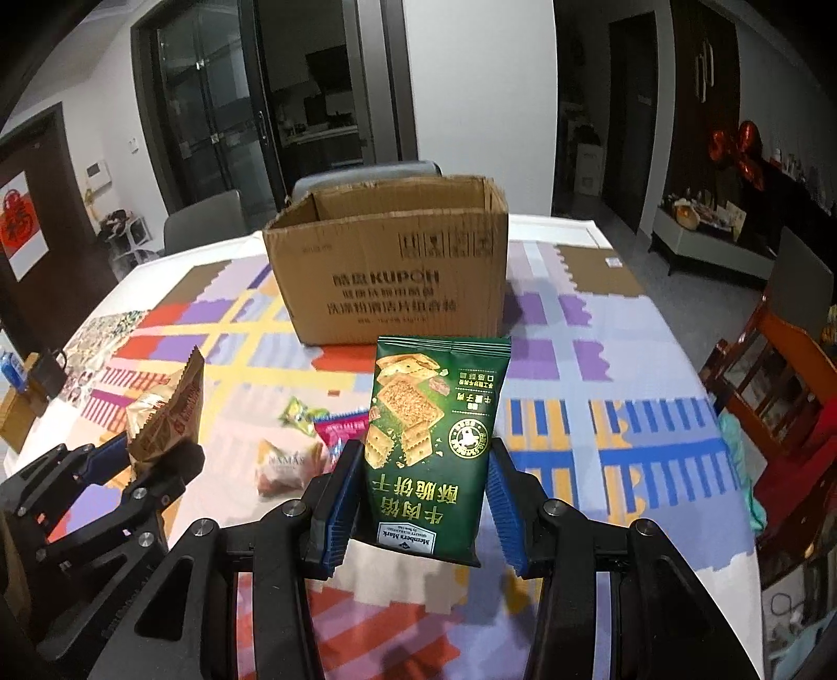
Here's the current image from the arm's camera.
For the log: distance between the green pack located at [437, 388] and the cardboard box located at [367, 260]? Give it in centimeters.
About 20.9 centimetres
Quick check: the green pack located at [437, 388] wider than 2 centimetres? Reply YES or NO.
YES
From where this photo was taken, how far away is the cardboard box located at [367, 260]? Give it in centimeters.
About 28.5 centimetres
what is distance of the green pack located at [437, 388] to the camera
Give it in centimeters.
About 11.1 centimetres
